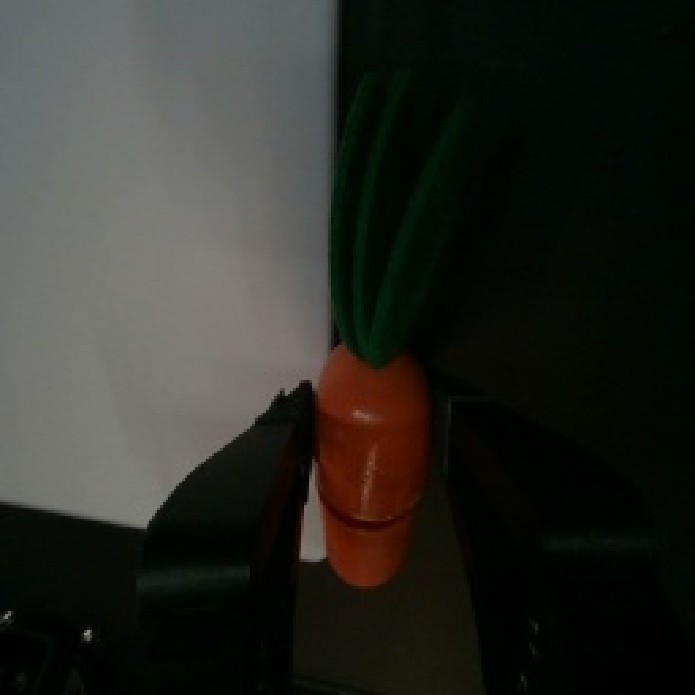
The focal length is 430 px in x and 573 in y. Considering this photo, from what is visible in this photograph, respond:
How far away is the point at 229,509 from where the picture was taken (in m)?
0.077

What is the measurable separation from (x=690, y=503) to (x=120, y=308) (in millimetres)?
211

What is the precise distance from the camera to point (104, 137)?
125 mm

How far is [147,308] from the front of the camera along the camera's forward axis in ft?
0.493

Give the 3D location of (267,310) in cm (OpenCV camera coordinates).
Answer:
(-2.7, -1.0, 14.3)

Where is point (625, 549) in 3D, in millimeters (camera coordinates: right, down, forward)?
(47, 25, 71)

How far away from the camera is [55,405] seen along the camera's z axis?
18.1cm

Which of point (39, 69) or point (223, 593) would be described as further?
point (39, 69)

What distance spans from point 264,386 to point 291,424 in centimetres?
5.0

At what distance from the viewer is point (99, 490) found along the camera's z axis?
0.202m

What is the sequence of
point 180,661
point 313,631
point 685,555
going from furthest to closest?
point 313,631
point 685,555
point 180,661

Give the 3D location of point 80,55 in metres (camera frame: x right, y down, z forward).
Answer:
(-0.074, -0.061, 0.117)

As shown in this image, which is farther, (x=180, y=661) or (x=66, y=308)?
(x=66, y=308)

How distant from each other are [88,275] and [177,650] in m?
0.116

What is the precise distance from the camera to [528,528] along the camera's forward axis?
76 millimetres

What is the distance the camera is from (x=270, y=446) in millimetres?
99

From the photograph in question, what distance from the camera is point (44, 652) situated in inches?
10.73

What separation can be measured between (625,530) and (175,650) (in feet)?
0.247

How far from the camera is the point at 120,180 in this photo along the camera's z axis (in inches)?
5.12

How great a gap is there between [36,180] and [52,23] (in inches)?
1.51

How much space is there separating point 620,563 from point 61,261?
0.560 feet

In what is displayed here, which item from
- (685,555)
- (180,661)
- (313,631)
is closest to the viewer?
(180,661)

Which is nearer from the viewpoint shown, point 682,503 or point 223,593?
point 223,593
